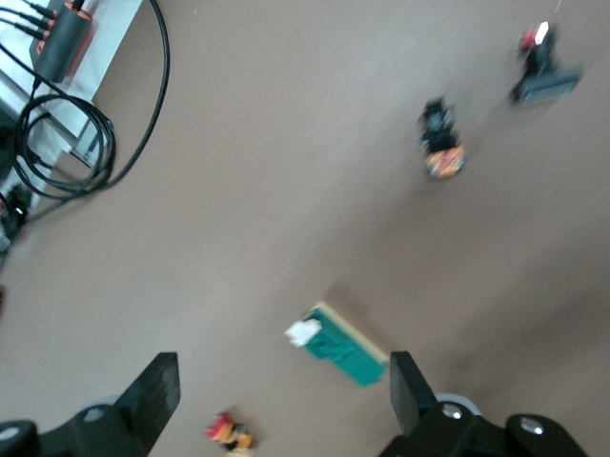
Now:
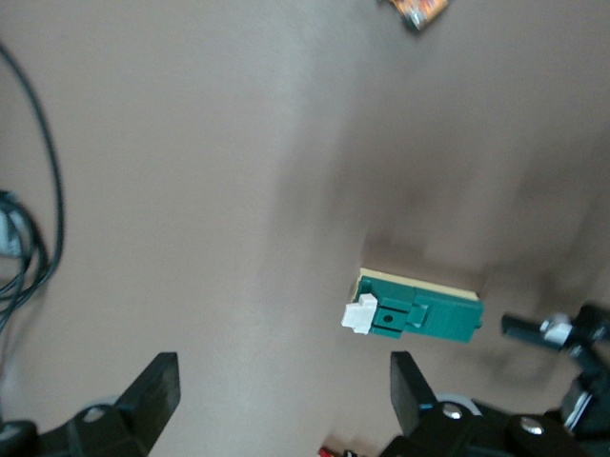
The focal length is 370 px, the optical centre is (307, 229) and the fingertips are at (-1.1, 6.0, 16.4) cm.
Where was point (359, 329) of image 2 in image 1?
[295, 341]
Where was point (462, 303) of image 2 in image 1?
[376, 359]
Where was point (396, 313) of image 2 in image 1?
[328, 342]
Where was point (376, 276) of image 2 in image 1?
[328, 311]
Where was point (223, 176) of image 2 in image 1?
[262, 191]
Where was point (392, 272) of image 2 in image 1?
[341, 314]
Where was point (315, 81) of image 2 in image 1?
[354, 167]
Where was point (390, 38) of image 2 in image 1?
[414, 170]
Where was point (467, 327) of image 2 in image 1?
[369, 376]
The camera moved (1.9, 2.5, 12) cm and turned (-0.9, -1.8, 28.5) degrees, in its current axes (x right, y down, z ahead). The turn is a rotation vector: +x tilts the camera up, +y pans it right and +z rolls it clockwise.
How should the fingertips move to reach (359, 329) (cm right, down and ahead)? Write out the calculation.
Match in image 1: (295, 341)
Lens distortion: small
Without the rotation = (295, 341) rotated by (0.9, 1.8, -28.5) degrees = (360, 324)
Disparity in y = 324 - 329 = -5 px, too small to triangulate
Depth ≈ 33.9 cm
Right of the camera = (x - centre x) * depth / focal length = (359 - 307) * 33.9 / 370 = 4.8 cm
Down from the camera = (y - centre y) * depth / focal length = (329 - 229) * 33.9 / 370 = 9.2 cm
Offset = (right, down, depth) - fingertips = (4.8, 9.2, 33.9) - (-1.1, 6.0, 16.4) = (5.9, 3.2, 17.5) cm
Between the fingers? no
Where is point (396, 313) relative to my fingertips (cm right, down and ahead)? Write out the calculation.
Match in image 1: (328, 342)
Lens distortion: small
Without the rotation = (328, 342) rotated by (0.9, 1.8, -28.5) degrees = (389, 310)
Disparity in x = 389 - 396 = -7 px, too small to triangulate
Depth ≈ 33.5 cm
Right of the camera = (x - centre x) * depth / focal length = (396 - 307) * 33.5 / 370 = 8.1 cm
Down from the camera = (y - centre y) * depth / focal length = (313 - 229) * 33.5 / 370 = 7.6 cm
Offset = (right, down, depth) - fingertips = (8.1, 7.6, 33.5) - (-1.1, 6.0, 16.4) = (9.2, 1.6, 17.1) cm
Between the fingers? no
